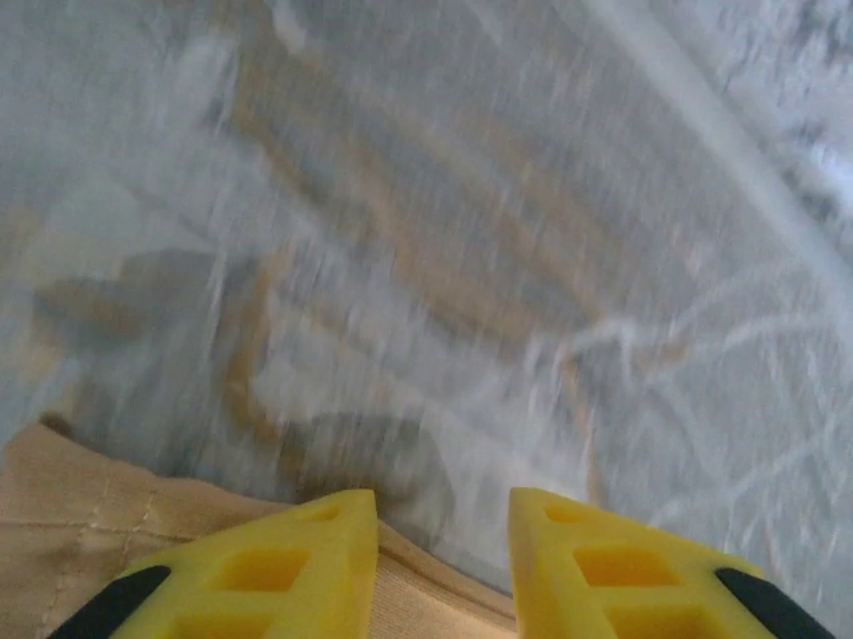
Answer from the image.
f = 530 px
Lateral offset direction of the cloth located at (84, 513) relative to the TCP: left or right?
Answer: Left
